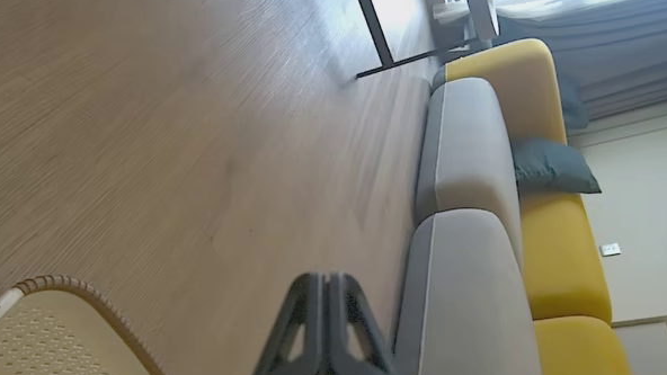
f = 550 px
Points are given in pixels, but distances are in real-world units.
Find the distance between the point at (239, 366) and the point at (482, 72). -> about 242.3 cm
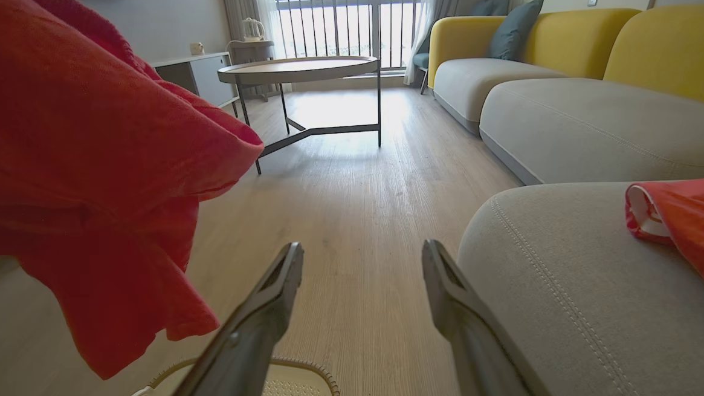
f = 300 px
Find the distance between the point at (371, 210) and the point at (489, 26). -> about 208.6 cm
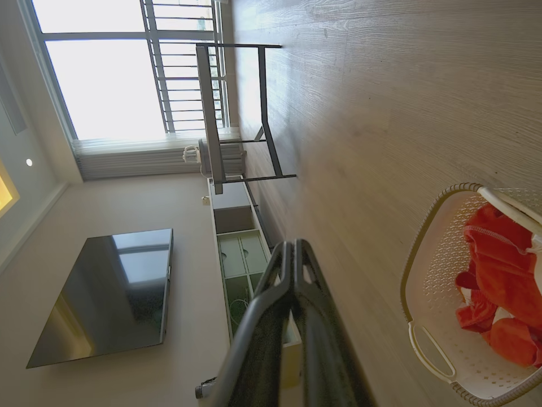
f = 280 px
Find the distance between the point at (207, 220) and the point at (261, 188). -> about 63.6 cm
